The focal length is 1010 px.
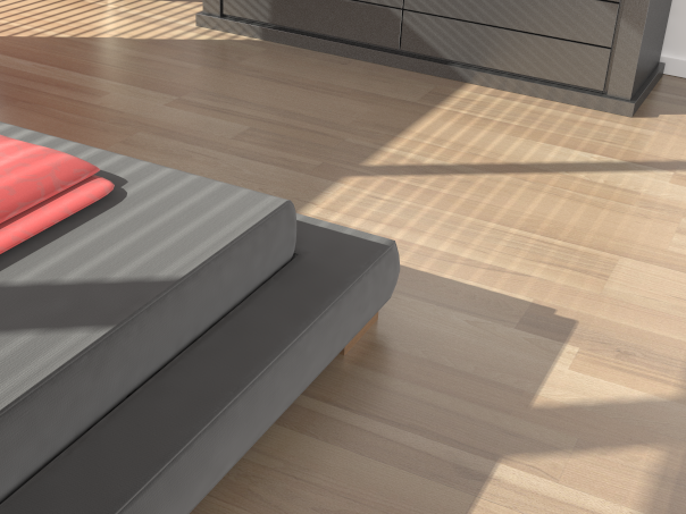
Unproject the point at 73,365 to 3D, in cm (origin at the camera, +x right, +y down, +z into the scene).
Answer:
(-38, 15, 143)

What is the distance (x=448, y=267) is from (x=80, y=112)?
1.37 m

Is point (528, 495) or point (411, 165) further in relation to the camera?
point (411, 165)

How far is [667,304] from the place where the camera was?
2.27 m

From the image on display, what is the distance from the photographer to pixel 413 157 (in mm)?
2945

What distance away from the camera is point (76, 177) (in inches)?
74.3

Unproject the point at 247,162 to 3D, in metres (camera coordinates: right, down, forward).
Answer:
(-0.27, -0.27, 2.84)

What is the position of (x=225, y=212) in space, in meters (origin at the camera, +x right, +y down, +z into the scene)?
(-0.22, -0.08, 1.87)

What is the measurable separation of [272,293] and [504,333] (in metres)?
0.55

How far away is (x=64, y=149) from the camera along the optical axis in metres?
2.08

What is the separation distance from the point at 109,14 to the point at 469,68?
4.96ft

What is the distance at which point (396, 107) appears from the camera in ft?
10.9

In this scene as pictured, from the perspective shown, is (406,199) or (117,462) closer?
(117,462)

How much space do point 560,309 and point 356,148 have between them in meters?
0.98

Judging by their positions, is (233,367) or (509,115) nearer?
(233,367)

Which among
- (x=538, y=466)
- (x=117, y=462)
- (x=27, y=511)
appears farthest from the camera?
(x=538, y=466)

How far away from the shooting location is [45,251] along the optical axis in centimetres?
170

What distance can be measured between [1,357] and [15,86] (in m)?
2.05

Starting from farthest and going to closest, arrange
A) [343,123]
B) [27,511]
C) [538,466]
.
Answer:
[343,123]
[538,466]
[27,511]

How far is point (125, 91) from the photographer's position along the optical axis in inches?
130

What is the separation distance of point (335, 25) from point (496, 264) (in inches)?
65.0

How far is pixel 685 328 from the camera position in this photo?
2.18 meters

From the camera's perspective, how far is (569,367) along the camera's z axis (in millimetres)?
2029
